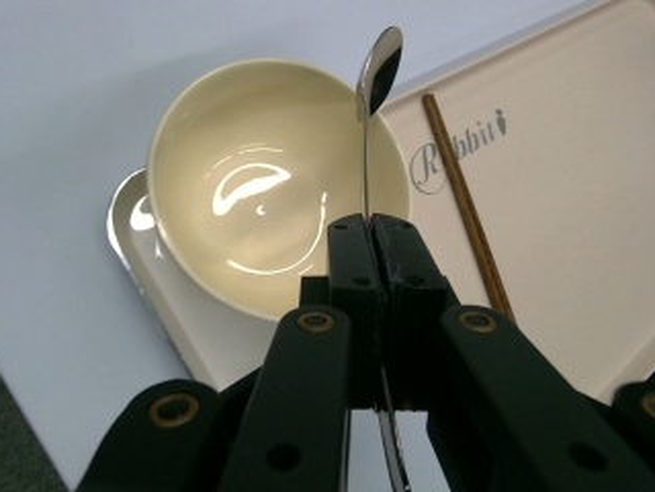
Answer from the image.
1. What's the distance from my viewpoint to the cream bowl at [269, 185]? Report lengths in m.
approx. 0.252 metres
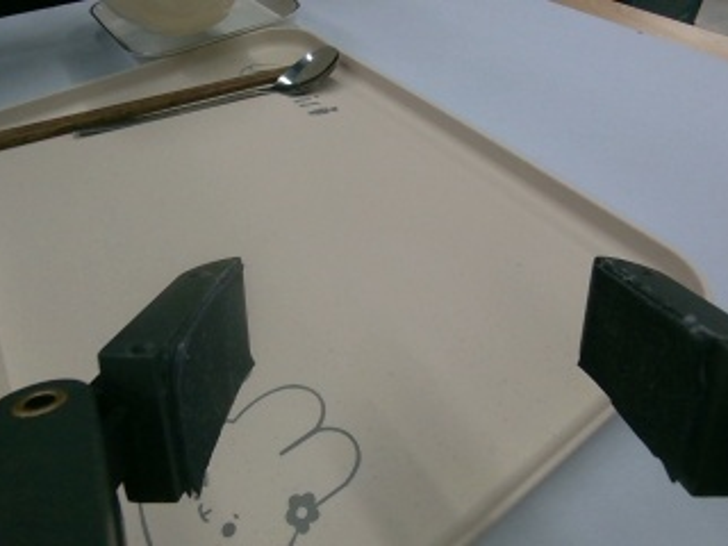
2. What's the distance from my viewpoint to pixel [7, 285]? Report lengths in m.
approx. 0.245 metres
